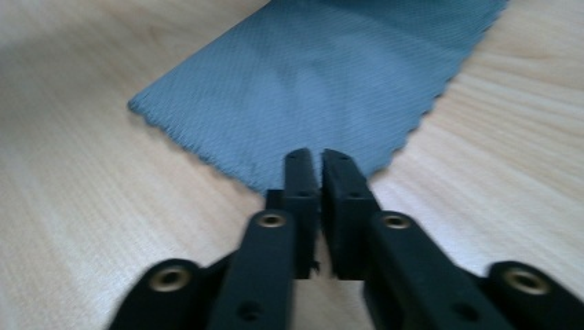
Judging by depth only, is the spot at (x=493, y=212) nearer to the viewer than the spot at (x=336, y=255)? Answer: No.
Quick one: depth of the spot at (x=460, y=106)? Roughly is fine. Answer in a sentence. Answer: The spot at (x=460, y=106) sits 143 millimetres from the camera.
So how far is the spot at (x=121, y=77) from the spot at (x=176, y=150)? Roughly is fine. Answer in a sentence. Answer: The distance separating the spot at (x=121, y=77) and the spot at (x=176, y=150) is roughly 70 millimetres.
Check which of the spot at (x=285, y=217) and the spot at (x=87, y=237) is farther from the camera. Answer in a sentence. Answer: Out of the spot at (x=285, y=217) and the spot at (x=87, y=237), the one further from the camera is the spot at (x=87, y=237).
